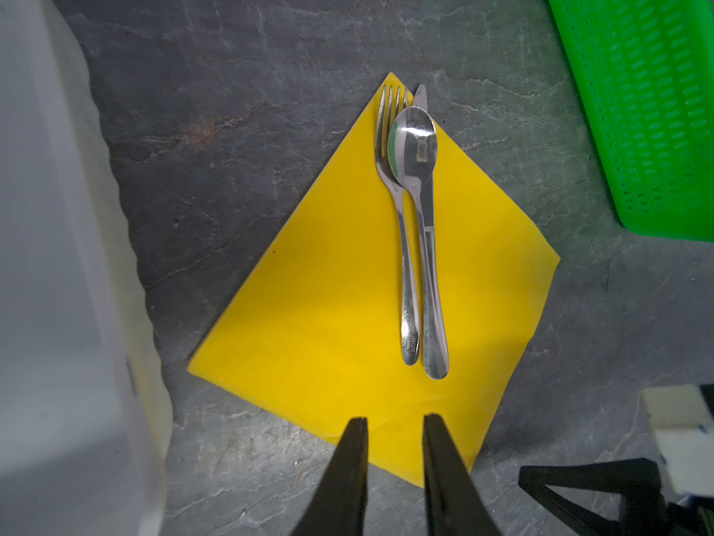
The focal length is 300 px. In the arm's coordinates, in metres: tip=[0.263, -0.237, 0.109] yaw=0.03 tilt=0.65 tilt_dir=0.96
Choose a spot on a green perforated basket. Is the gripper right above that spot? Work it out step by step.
Green perforated basket: at (695, 73)
Where the gripper would land: (386, 437)
Offset right in the image ≈ 0.212 m
Offset up in the image ≈ 0.166 m
Image right, in the arm's axes = (cos(yaw), sin(yaw)) = (cos(0.03), sin(0.03)) = (1.000, 0.030)
Image up, in the arm's axes = (-sin(yaw), cos(yaw)) = (-0.030, 1.000)
Move = offset right × image right + offset up × image up = 0.212 × (1.000, 0.030) + 0.166 × (-0.030, 1.000) = (0.207, 0.172) m
Goal = tip + move = (0.263, -0.237) + (0.207, 0.172) = (0.470, -0.065) m
Distance to move = √(0.207² + 0.172²) = 0.269 m
Lined up (within 0.02 m)? 0.269 ≥ 0.02, so no
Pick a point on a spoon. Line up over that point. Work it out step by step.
Spoon: at (412, 148)
Where the gripper would land: (386, 437)
Offset right in the image ≈ 0.053 m
Offset up in the image ≈ 0.121 m
Image right, in the arm's axes = (cos(yaw), sin(yaw)) = (cos(0.03), sin(0.03)) = (1.000, 0.030)
Image up, in the arm's axes = (-sin(yaw), cos(yaw)) = (-0.030, 1.000)
Move = offset right × image right + offset up × image up = 0.053 × (1.000, 0.030) + 0.121 × (-0.030, 1.000) = (0.049, 0.123) m
Goal = tip + move = (0.263, -0.237) + (0.049, 0.123) = (0.312, -0.114) m
Distance to move = √(0.049² + 0.123²) = 0.132 m
Lined up before moving (within 0.02 m)? 0.132 ≥ 0.02, so no
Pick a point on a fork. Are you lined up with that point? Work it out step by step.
Fork: at (388, 108)
Where the gripper would land: (386, 437)
Offset right in the image ≈ 0.041 m
Offset up in the image ≈ 0.149 m
Image right, in the arm's axes = (cos(yaw), sin(yaw)) = (cos(0.03), sin(0.03)) = (1.000, 0.030)
Image up, in the arm's axes = (-sin(yaw), cos(yaw)) = (-0.030, 1.000)
Move = offset right × image right + offset up × image up = 0.041 × (1.000, 0.030) + 0.149 × (-0.030, 1.000) = (0.037, 0.150) m
Goal = tip + move = (0.263, -0.237) + (0.037, 0.150) = (0.300, -0.087) m
Distance to move = √(0.037² + 0.150²) = 0.154 m
Lined up (within 0.02 m)? 0.154 ≥ 0.02, so no
